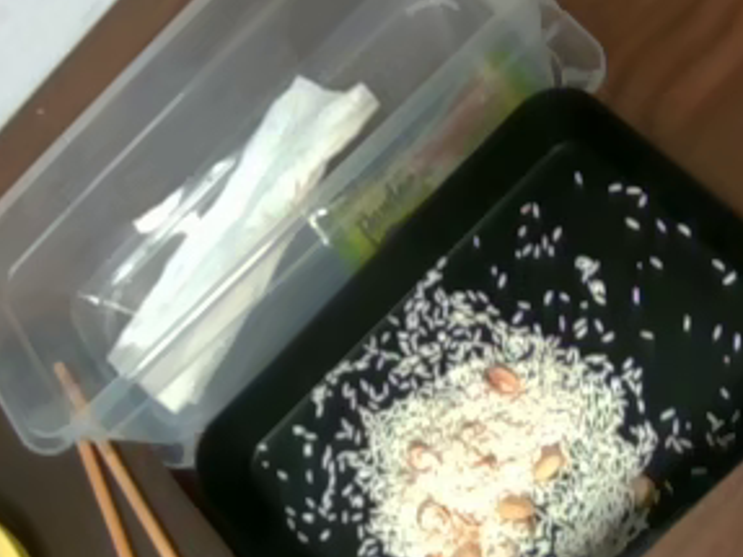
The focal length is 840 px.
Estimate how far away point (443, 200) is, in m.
0.418
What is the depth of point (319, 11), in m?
0.488
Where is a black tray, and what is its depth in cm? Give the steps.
Location: (726, 283)
Endpoints: (372, 259), (641, 550)
Apparent size = √((641 − 372)² + (550 − 259)²) = 396 px
True size ≈ 19.1 cm
Distance from the camera = focal length × true size / apparent size = 840 × 19.1 / 396 = 40.5 cm
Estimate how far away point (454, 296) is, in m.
0.434
